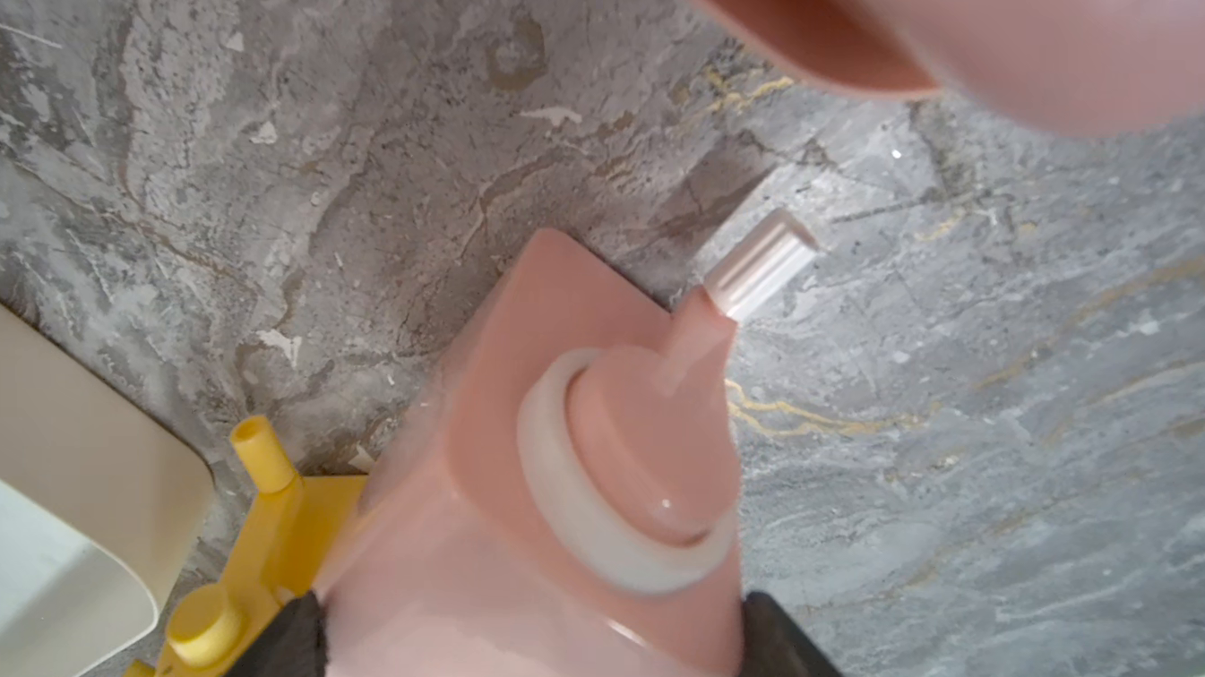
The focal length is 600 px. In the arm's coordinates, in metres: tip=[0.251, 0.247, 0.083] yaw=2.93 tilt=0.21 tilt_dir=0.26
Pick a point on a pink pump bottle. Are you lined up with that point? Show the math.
Pink pump bottle: at (528, 584)
Spot straight below the gripper: (536, 631)
Offset right in the image ≈ 0.000 m
Offset up in the image ≈ 0.020 m
Image right, in the arm's axes = (cos(yaw), sin(yaw)) = (cos(2.93), sin(2.93)) = (-0.978, 0.210)
Image up, in the arm's axes = (-sin(yaw), cos(yaw)) = (-0.210, -0.978)
Move = offset right * image right + offset up * image up = 0.000 * (-0.978, 0.210) + 0.020 * (-0.210, -0.978) = (-0.004, -0.020) m
Goal = tip + move = (0.251, 0.247) + (-0.004, -0.020) = (0.247, 0.227) m
Length of the move = sqrt((-0.004)^2 + (-0.020)^2) = 0.02040 m
Lined up (within 0.02 m)? 0.02040 >= 0.02, so no
